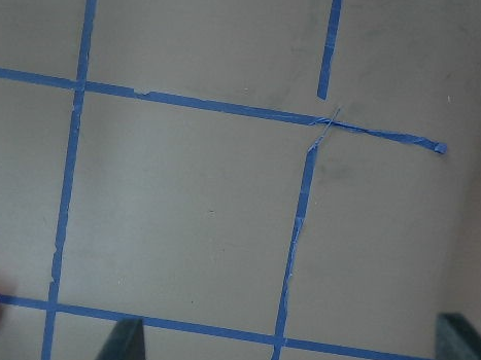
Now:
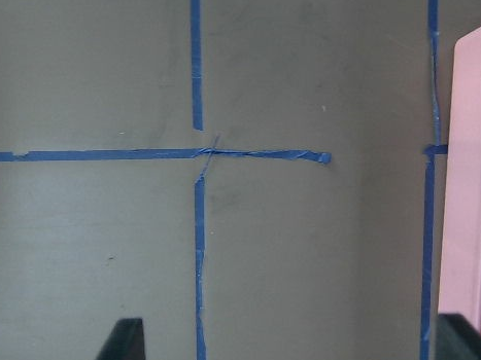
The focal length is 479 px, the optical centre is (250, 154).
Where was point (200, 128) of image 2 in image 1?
[323, 97]
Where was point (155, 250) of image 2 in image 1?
[255, 210]
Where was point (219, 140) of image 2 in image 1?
[340, 112]
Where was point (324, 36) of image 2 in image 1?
[463, 28]
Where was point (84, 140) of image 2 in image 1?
[207, 89]
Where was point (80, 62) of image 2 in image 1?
[218, 11]
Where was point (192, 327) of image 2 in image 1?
[277, 292]
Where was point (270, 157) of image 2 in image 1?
[386, 138]
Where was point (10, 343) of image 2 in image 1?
[95, 277]
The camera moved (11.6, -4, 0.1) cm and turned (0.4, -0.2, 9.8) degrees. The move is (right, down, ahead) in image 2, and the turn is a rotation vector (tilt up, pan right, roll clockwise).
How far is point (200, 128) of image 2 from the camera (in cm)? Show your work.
Same point in image 1: (323, 97)
Lens distortion: small
With the camera's turn undone = (323, 97) rotated by (-0.4, 0.2, -9.8) degrees = (314, 89)
Disparity in x = 314 - 200 = 114 px
Pixels from centre = 314 - 250 = 64 px
Depth = (focal length * move right - pixels from centre * move ahead) / disparity = (479 * 11.6 - 64 * 0.1) / 114 = (5556.4 - 6.4) / 114 = 5550 / 114 = 48.7 cm
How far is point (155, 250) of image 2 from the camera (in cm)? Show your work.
Same point in image 1: (255, 210)
Lens distortion: small
With the camera's turn undone = (255, 210) rotated by (-0.4, 0.2, -9.8) degrees = (266, 212)
Disparity in x = 266 - 155 = 111 px
Pixels from centre = 266 - 250 = 16 px
Depth = (focal length * move right - pixels from centre * move ahead) / disparity = (479 * 11.6 - 16 * 0.1) / 111 = (5556.4 - 1.6) / 111 = 5554.8 / 111 = 50.0 cm
